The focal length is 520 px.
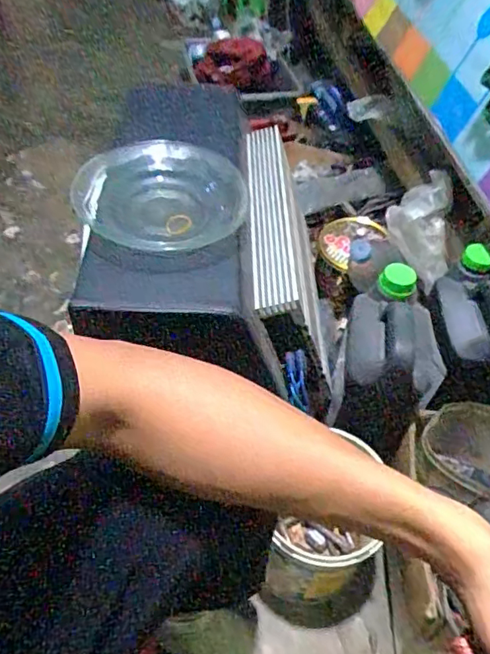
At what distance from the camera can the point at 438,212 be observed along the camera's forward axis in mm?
870

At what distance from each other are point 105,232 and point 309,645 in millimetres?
603

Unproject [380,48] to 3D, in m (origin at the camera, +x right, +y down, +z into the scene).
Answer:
(0.295, -0.608, 1.142)

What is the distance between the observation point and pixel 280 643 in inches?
27.36

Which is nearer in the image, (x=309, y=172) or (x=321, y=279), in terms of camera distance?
(x=321, y=279)

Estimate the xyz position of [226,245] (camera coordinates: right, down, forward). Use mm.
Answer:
(-21, -96, 614)

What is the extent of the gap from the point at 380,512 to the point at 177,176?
0.524 m

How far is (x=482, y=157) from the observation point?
0.757 m

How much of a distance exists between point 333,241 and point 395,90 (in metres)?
0.346

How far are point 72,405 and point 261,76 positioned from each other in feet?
4.998

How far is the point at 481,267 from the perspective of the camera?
0.784 m

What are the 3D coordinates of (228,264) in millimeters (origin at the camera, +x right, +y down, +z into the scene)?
(-20, -76, 635)

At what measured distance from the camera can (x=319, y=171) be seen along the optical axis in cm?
131.6

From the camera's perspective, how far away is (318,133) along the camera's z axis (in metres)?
1.435

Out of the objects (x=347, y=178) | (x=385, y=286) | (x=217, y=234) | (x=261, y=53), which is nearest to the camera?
(x=217, y=234)

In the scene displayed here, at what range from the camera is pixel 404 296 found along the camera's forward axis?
732 millimetres

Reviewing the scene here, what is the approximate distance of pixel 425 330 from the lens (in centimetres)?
74.1

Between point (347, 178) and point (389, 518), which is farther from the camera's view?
point (347, 178)

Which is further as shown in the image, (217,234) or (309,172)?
(309,172)

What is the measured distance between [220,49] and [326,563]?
144.4 cm

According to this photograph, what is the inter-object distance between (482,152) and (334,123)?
0.681 meters

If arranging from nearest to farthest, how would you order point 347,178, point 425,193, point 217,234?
point 217,234, point 425,193, point 347,178

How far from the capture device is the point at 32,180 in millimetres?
1302
